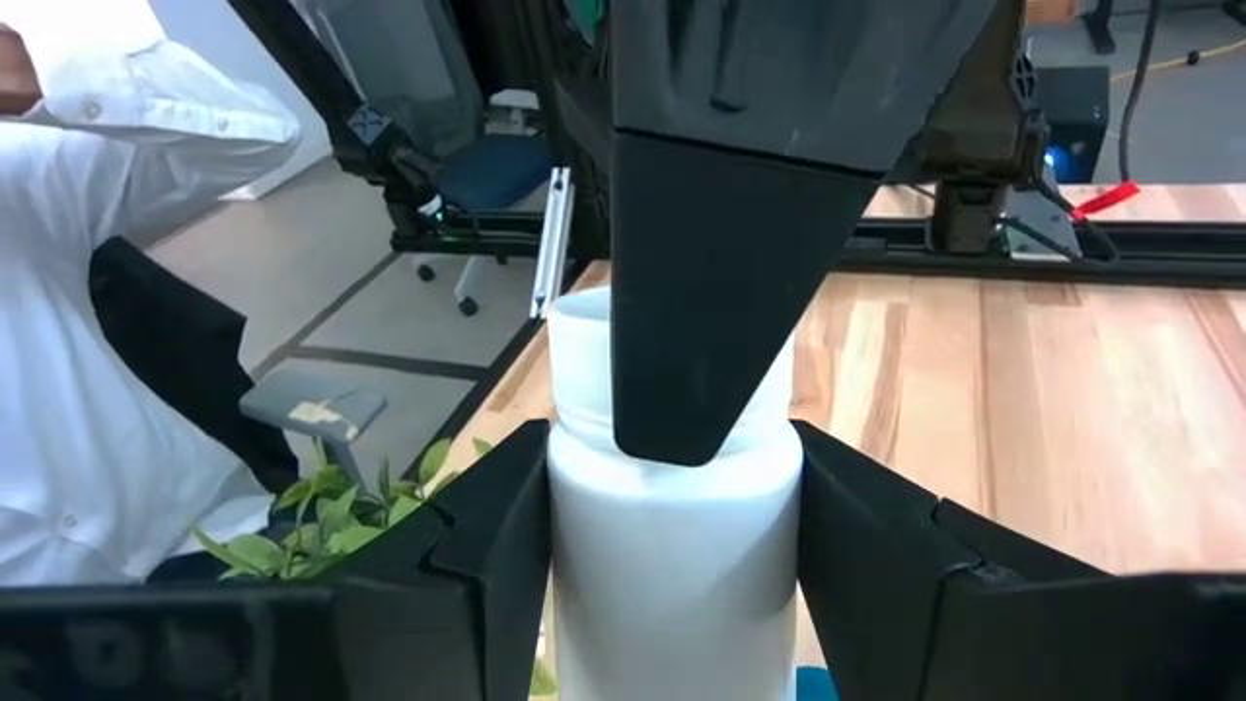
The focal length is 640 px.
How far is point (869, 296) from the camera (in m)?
0.55
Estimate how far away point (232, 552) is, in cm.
23.4
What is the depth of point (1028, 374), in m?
0.45
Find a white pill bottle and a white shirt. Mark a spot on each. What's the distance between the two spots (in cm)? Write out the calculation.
White pill bottle: at (672, 534), depth: about 7.9 cm
White shirt: at (127, 495), depth: about 74.6 cm
Gap across the image: about 61.2 cm
Depth gap = 74.6 - 7.9 = 66.7 cm
Distance = sqrt(gap across the image^2 + depth gap^2) = sqrt(61.2^2 + 66.7^2) = 90.5 cm
